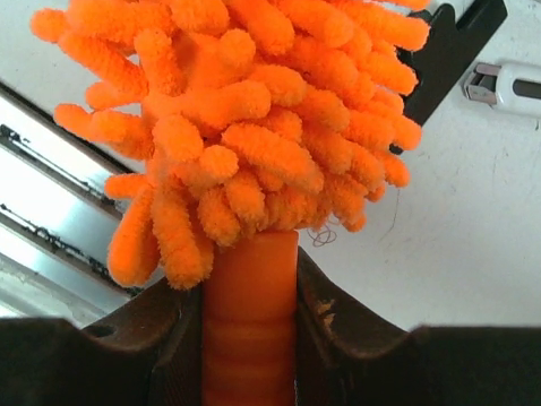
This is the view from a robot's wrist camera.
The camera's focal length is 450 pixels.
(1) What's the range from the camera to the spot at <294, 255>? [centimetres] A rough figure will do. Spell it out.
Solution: eleven centimetres
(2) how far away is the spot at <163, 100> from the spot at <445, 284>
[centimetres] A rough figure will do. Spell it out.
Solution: twenty-two centimetres
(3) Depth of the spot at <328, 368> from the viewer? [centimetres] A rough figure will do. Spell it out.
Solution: seven centimetres
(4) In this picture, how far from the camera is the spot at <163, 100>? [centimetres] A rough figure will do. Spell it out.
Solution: ten centimetres
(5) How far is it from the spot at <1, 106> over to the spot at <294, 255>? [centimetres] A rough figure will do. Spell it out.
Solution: sixteen centimetres
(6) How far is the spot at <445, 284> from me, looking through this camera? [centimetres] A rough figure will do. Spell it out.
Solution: twenty-six centimetres
